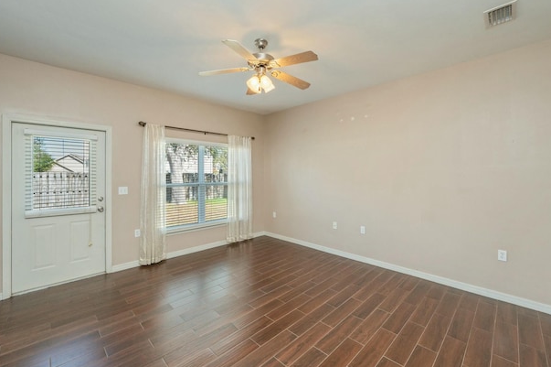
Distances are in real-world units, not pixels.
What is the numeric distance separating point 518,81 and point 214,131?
4.38 meters

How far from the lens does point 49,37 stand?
2480mm

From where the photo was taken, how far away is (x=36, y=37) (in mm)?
2476

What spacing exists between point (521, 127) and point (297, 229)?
3627 millimetres

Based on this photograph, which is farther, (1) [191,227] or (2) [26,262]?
(1) [191,227]

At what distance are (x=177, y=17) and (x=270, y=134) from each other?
11.5 feet

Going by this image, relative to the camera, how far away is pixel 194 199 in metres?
4.60

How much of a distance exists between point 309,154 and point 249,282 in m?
2.65

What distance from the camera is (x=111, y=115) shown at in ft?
11.6

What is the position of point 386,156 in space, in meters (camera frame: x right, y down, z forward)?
(1.70, -0.40, 3.68)

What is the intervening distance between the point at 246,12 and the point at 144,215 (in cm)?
320

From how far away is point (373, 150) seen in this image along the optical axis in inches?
151

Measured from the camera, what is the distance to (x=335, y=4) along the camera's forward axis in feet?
6.45

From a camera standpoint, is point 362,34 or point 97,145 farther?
point 97,145

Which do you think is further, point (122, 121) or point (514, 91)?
point (122, 121)

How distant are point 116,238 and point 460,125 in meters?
4.94

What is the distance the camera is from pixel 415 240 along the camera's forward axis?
341 cm

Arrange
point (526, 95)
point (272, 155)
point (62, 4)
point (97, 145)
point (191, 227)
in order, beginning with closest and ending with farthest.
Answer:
point (62, 4), point (526, 95), point (97, 145), point (191, 227), point (272, 155)

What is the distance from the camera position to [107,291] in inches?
118

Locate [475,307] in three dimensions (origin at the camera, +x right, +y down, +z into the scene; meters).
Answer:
(2.16, 1.33, 2.59)

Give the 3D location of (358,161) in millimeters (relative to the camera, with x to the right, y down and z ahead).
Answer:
(1381, -365, 4010)

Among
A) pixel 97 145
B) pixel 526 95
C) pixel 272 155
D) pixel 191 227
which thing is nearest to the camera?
pixel 526 95

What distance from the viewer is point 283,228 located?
17.3 ft
